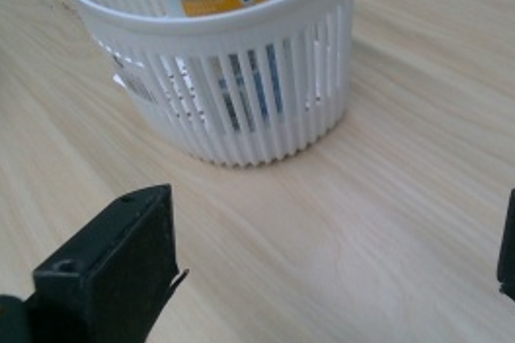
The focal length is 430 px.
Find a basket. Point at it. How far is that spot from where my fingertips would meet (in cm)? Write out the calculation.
Where the fingertips would meet: at (329, 201), depth ≈ 11.2 cm
Basket: at (231, 76), depth ≈ 19.0 cm
Ahead = object depth − fingertip depth = 19.0 − 11.2 = 7.8 cm
Right of the fingertips ≈ -3.8 cm
Down from the fingertips ≈ -5.1 cm
Total distance = √(ahead² + right² + down²) = √(7.8² + (-3.8)² + (-5.1)²) = 10.1 cm
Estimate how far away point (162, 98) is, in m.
0.210
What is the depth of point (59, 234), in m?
0.235
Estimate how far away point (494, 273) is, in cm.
19.6
